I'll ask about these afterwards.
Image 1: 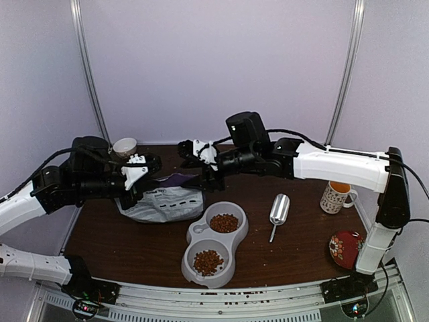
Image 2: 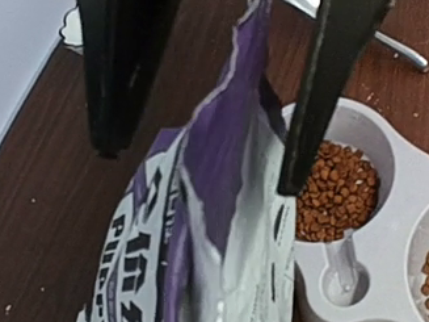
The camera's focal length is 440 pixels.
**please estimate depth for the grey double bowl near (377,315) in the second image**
It's about 0.269 m away.

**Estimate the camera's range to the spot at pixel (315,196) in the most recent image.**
The depth is 0.363 m.

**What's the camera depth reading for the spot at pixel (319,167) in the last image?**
0.369 m from the camera.

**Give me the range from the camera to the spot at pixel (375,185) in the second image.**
I'd estimate 0.354 m.

